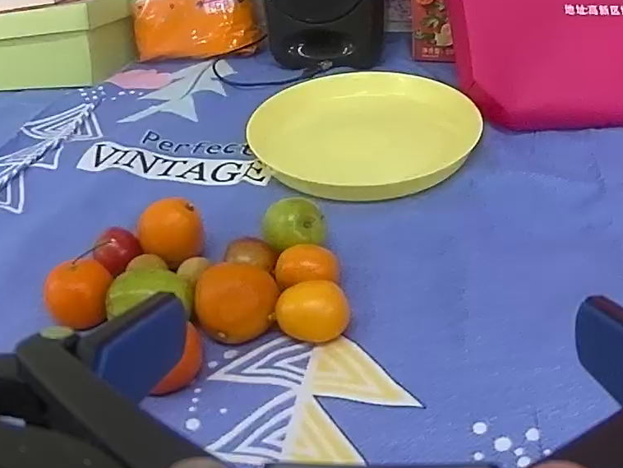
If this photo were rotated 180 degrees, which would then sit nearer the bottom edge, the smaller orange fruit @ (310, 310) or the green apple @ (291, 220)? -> the green apple
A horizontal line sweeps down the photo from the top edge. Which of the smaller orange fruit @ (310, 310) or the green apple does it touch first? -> the green apple
